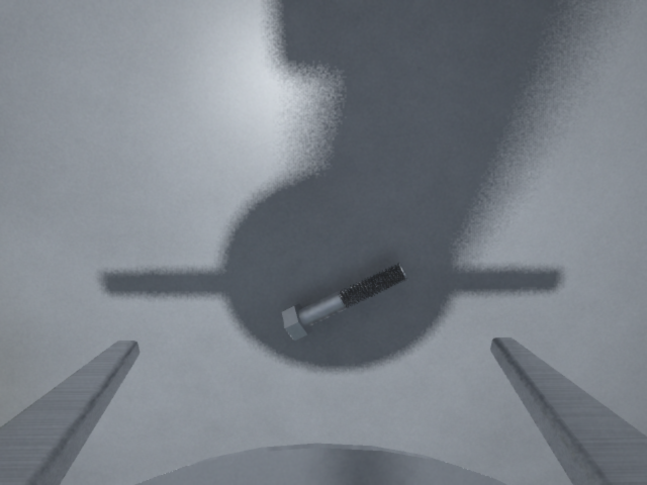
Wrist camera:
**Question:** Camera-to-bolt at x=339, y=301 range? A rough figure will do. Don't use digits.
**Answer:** Six inches.

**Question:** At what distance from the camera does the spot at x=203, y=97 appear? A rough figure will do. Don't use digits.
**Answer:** Five inches.

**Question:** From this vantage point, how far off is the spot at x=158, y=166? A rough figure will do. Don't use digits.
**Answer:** Five inches.

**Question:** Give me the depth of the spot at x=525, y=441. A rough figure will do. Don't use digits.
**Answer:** Eight inches.

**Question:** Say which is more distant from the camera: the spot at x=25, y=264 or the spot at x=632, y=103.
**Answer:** The spot at x=25, y=264.

